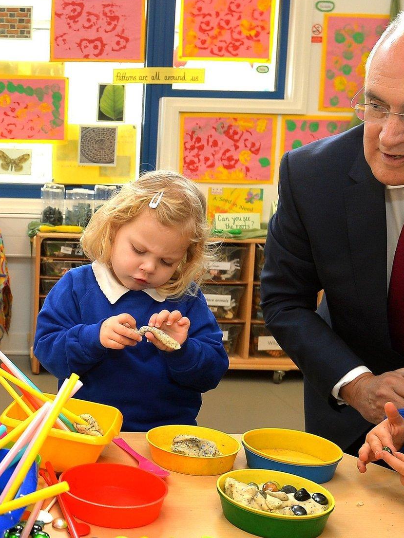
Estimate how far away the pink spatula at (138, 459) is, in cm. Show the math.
Edges: (112, 440), (165, 478)
Real size ≈ 10.6 cm
Size in the image = sqrt((165 - 112)^2 + (478 - 440)^2) = 65 px
Focal length ≈ 740 px
Depth = focal length * real size / size in the image = 740 * 10.6 / 65 = 120.7 cm
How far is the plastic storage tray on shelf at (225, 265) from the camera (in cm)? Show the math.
Edges: (209, 262), (243, 262)
Real size ≈ 18.8 cm
Size in the image = 243 - 209 = 34 px
Depth = focal length * real size / size in the image = 740 * 18.8 / 34 = 409.2 cm
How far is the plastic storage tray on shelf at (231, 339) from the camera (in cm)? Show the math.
Edges: (231, 323), (231, 354)
Real size ≈ 17.7 cm
Size in the image = 354 - 323 = 31 px
Depth = focal length * real size / size in the image = 740 * 17.7 / 31 = 422.5 cm
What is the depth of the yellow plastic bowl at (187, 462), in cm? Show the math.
Edges: (145, 436), (240, 449)
Real size ≈ 15.4 cm
Size in the image = sqrt((240 - 145)^2 + (449 - 436)^2) = 96 px
Depth = focal length * real size / size in the image = 740 * 15.4 / 96 = 118.7 cm
